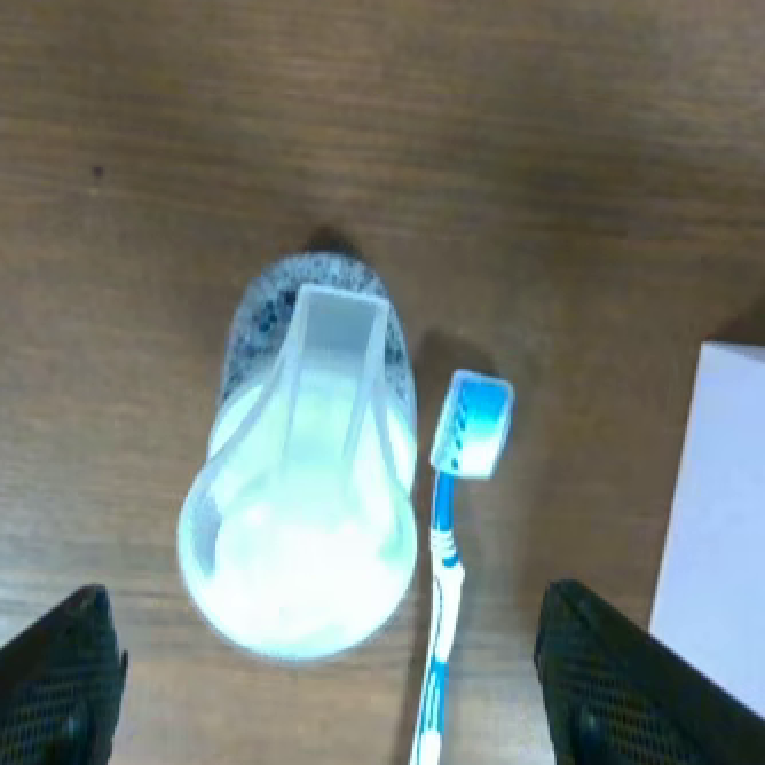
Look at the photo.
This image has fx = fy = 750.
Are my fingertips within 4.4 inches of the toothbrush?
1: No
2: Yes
1: No
